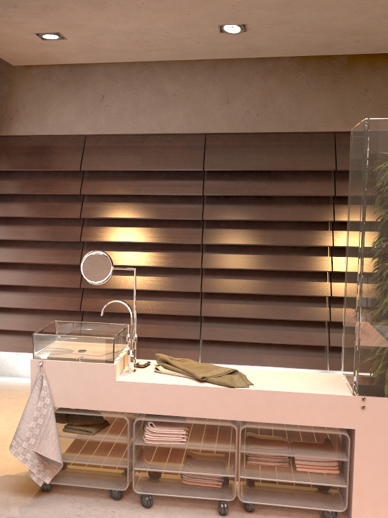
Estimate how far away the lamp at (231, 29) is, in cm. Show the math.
Edges: (219, 29), (245, 29)
True size ≈ 15.7 cm
Size in pixels = 245 − 219 = 26 px
Focal length ≈ 600 px
Depth = focal length × true size / size in pixels = 600 × 15.7 / 26 = 362.3 cm
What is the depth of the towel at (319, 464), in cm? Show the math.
Edges: (294, 464), (339, 468)
True size ≈ 21.7 cm
Size in pixels = √((339 − 294)² + (468 − 464)²) = 45 px
Depth = focal length × true size / size in pixels = 600 × 21.7 / 45 = 289.3 cm
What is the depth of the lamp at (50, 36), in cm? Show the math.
Edges: (39, 37), (63, 36)
True size ≈ 15.7 cm
Size in pixels = √((63 − 39)² + (37 − 36)²) = 24 px
Depth = focal length × true size / size in pixels = 600 × 15.7 / 24 = 392.5 cm
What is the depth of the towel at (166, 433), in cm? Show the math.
Edges: (143, 431), (188, 434)
True size ≈ 22.0 cm
Size in pixels = √((188 − 143)² + (434 − 431)²) = 45 px
Depth = focal length × true size / size in pixels = 600 × 22.0 / 45 = 293.3 cm
